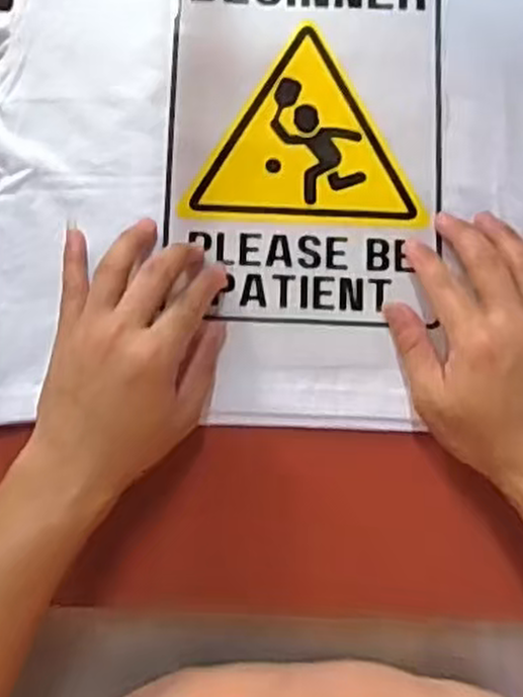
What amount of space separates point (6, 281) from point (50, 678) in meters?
0.240

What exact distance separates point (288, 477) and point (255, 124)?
0.223 m

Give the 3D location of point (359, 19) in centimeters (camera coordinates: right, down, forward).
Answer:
(6.6, -22.2, 50.3)

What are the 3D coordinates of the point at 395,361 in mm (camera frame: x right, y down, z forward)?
(82, 5, 498)

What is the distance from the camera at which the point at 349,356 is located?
0.498 m

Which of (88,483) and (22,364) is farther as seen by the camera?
(22,364)

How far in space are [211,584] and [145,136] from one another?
0.283 meters

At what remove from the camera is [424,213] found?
1.655ft

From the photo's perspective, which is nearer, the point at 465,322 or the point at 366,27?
the point at 465,322

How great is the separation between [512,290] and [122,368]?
0.227 m

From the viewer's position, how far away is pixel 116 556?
496mm

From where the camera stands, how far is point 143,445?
44.3 centimetres

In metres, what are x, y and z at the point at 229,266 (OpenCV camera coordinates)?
(-0.021, -0.054, 0.494)

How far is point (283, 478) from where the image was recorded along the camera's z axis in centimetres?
49.9

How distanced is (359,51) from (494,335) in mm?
207

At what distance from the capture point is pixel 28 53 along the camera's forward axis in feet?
1.603

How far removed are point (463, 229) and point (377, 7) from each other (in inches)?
6.45

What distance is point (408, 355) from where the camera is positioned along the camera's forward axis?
1.586 ft

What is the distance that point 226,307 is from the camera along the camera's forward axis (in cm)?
49.3

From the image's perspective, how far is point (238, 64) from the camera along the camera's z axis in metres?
0.495

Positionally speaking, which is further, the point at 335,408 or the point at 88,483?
the point at 335,408
